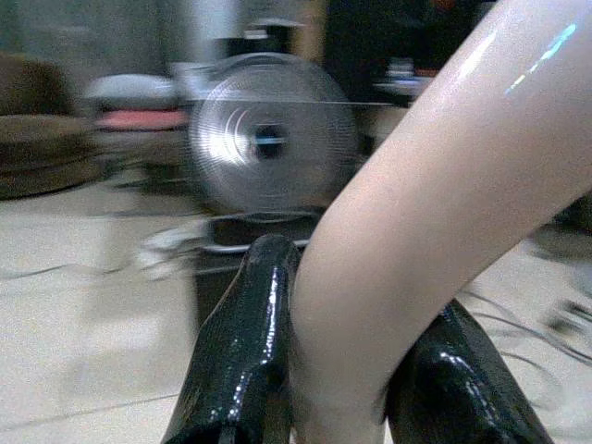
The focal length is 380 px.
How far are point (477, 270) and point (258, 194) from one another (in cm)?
92.5

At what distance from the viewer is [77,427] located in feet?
2.82

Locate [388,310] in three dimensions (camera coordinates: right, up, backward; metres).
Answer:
(0.014, -0.014, -0.057)

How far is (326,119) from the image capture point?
96.5 centimetres

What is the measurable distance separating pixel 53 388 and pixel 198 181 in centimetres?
63.4

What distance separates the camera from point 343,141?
1.00 m

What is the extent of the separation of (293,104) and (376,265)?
0.94 metres

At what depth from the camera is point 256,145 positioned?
94.5 centimetres

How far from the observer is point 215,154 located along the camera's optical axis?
940 millimetres

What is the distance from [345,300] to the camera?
5.8cm

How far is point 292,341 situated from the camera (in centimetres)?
6.4

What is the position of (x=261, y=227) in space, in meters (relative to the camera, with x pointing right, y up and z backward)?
(-0.099, -0.030, -1.070)

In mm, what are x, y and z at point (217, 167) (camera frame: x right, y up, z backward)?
(-197, 123, -944)

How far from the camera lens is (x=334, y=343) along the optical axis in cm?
6.0

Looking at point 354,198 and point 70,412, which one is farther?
point 70,412

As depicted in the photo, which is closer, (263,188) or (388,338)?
(388,338)

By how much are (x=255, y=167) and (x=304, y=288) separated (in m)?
0.91

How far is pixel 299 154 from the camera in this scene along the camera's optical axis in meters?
0.97

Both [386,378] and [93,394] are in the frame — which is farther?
[93,394]

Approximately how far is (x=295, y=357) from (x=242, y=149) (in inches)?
35.87
